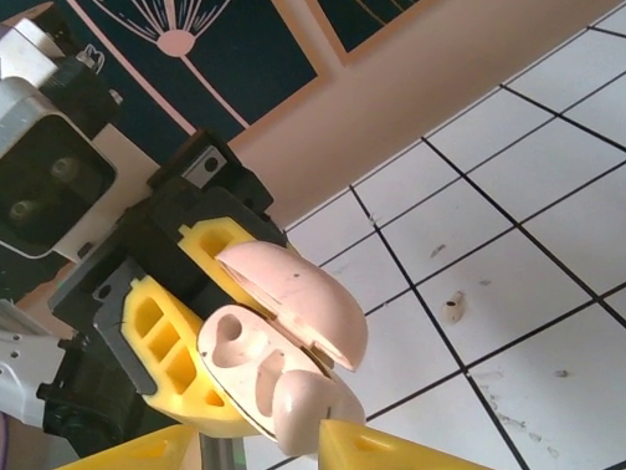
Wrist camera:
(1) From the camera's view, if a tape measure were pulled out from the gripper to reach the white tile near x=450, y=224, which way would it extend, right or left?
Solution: Right
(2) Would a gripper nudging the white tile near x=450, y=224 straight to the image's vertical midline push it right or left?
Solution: Left
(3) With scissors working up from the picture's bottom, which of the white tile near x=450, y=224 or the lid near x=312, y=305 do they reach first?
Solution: The lid
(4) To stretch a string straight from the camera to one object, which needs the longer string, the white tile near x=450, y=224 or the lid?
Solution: The white tile
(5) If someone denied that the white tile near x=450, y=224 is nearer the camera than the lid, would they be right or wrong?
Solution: Right
